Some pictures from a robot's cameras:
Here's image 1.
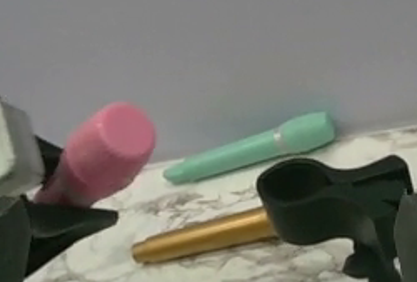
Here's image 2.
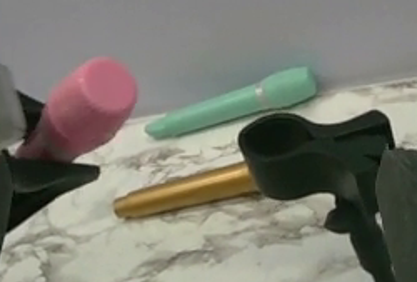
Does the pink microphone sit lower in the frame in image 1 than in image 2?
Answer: Yes.
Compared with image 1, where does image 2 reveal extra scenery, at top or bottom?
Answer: Bottom.
